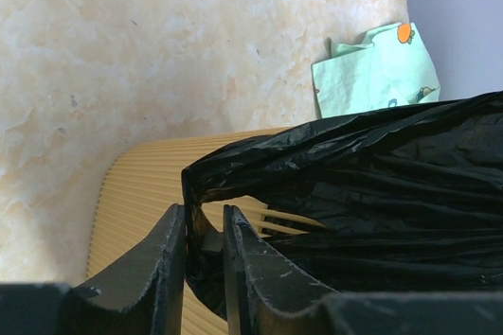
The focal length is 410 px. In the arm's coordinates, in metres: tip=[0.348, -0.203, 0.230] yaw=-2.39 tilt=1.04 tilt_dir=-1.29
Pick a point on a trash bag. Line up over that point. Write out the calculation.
Trash bag: at (446, 187)
Spot straight below the gripper: (34, 186)
Offset right in the image ≈ 0.058 m
Offset up in the image ≈ 0.010 m
Image right, in the arm's axes = (cos(yaw), sin(yaw)) = (cos(-2.39), sin(-2.39)) = (-0.731, -0.683)
Image up, in the arm's axes = (-sin(yaw), cos(yaw)) = (0.683, -0.731)
Move = offset right · image right + offset up · image up = 0.058 · (-0.731, -0.683) + 0.010 · (0.683, -0.731) = (-0.036, -0.047) m
Target = tip + move = (0.348, -0.203) + (-0.036, -0.047) = (0.312, -0.250) m
Distance to move = √((-0.036)² + (-0.047)²) = 0.059 m
Lined up before the move (within 0.02 m)? 0.059 ≥ 0.02, so no
